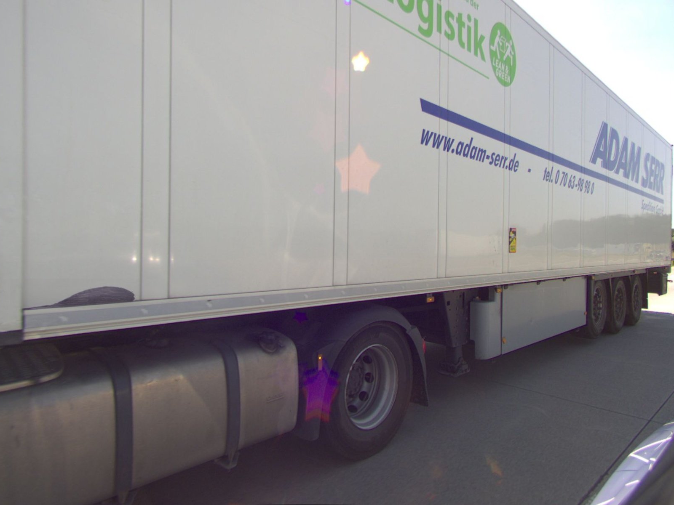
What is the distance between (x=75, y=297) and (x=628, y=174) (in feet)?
28.7

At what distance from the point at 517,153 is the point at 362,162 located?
2455 mm

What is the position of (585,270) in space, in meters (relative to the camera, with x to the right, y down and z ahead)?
(3.45, 0.24, 6.11)

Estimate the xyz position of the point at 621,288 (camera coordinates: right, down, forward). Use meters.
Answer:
(5.03, 0.61, 7.83)

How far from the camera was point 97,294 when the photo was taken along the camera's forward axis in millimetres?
1663

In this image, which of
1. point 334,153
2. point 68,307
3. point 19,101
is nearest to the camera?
point 19,101

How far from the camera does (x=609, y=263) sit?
6871 millimetres

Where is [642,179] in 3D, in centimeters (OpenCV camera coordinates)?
(576, -134, 836)

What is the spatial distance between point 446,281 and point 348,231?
112 centimetres

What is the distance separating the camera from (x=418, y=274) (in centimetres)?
331

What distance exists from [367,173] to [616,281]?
6784 millimetres

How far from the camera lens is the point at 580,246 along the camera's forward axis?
6019 mm

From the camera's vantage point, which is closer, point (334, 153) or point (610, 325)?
point (334, 153)

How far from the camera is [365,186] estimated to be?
2900 millimetres

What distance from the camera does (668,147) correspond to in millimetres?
10169

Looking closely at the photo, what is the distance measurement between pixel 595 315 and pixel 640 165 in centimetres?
333

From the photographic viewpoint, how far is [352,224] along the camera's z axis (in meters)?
2.83

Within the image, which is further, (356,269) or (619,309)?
(619,309)

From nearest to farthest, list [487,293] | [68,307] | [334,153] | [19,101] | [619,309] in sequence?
1. [19,101]
2. [68,307]
3. [334,153]
4. [487,293]
5. [619,309]

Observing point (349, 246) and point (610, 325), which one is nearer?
point (349, 246)

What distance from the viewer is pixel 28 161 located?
155 cm

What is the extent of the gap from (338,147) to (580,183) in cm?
454

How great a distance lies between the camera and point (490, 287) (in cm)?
476
